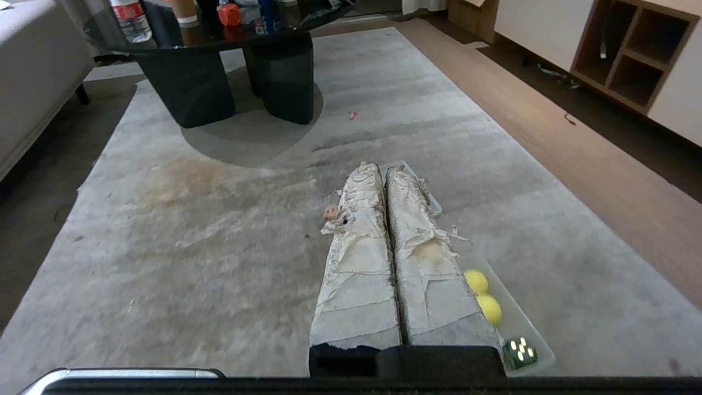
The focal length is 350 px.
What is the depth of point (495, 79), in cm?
169.1
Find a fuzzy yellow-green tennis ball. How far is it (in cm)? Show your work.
Location: (481, 281)
Edges: (471, 270), (483, 293)
Size in the image = √((483 − 471)² + (293 − 270)²) = 26 px
Physical size ≈ 5.6 cm
Depth = focal length × physical size ÷ size in the image = 350 × 5.6 ÷ 26 = 75.4 cm
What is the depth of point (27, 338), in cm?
80.8
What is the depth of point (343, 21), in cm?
242.2
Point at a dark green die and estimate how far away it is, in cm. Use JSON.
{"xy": [520, 353], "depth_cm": 67.4}
